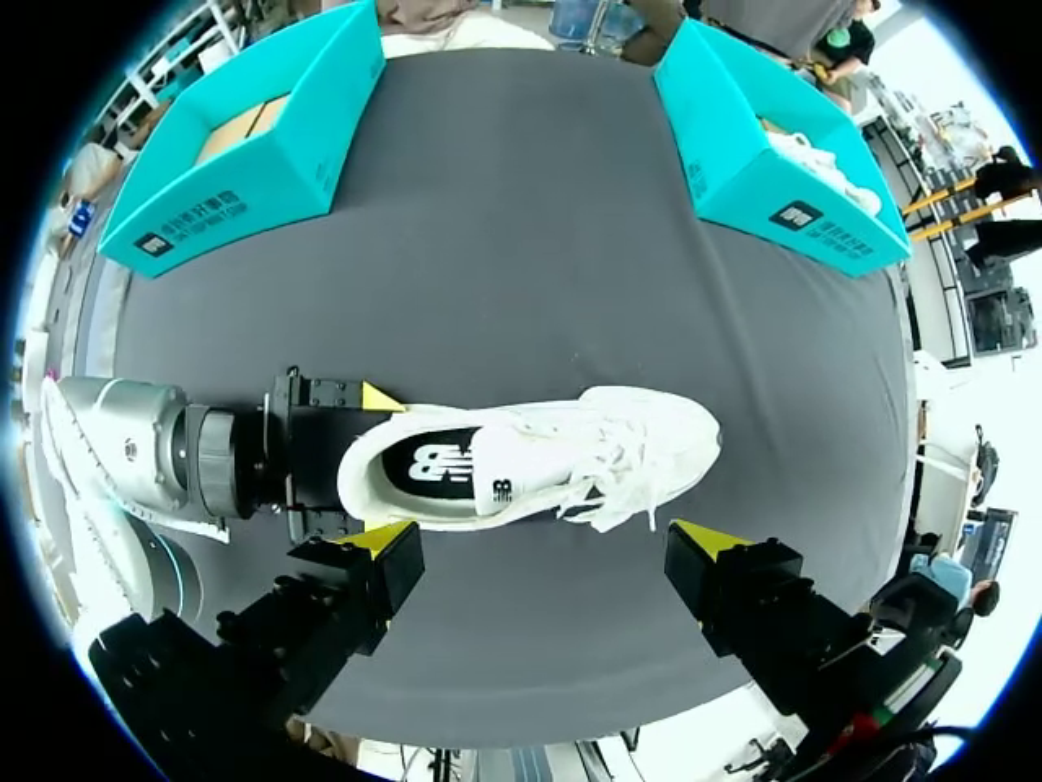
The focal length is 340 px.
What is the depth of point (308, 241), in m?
0.26
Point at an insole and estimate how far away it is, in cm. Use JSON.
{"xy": [429, 465], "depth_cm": 23.9}
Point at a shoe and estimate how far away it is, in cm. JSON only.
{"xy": [603, 456], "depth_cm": 21.6}
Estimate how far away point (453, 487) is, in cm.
24.4
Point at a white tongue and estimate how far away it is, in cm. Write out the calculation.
Pixel: (515, 463)
Endpoints: (474, 471), (573, 465)
Span in the image = √((573 − 474)² + (471 − 465)²) = 99 px
True span ≈ 6.0 cm
Depth = focal length × true span ÷ span in the image = 340 × 6.0 ÷ 99 = 20.6 cm
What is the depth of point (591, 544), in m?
0.29
